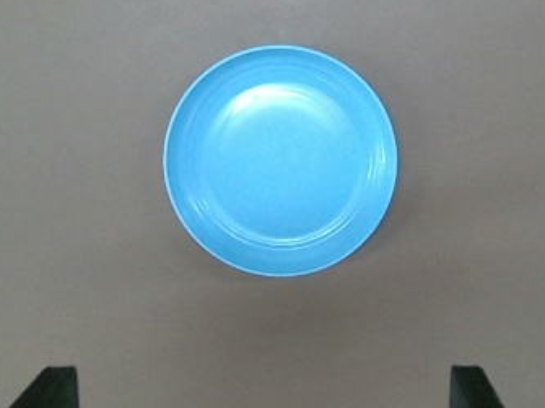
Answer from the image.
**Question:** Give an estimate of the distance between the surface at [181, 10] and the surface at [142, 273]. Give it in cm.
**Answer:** 23.7 centimeters

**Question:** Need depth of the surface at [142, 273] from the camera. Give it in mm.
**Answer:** 584 millimeters

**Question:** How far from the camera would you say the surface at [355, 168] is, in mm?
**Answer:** 544 millimeters

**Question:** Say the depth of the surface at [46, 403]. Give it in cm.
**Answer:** 14.0 centimeters

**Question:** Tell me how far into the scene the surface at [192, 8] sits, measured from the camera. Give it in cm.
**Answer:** 53.6 centimeters

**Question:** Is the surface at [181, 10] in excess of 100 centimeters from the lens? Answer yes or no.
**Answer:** no

